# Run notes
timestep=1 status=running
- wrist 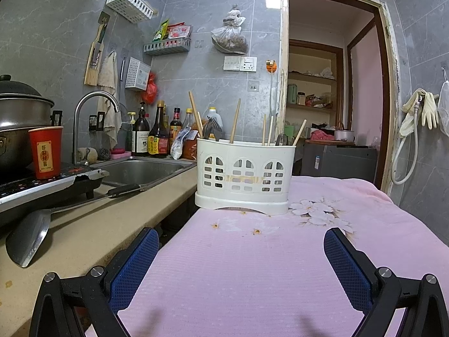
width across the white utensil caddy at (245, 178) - 11cm
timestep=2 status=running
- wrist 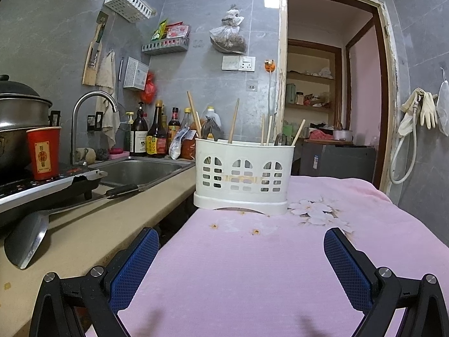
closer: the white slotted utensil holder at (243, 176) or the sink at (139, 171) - the white slotted utensil holder
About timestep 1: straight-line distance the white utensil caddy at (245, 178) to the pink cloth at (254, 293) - 21cm
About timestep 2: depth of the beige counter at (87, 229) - 21cm
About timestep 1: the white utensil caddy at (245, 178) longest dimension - 17cm
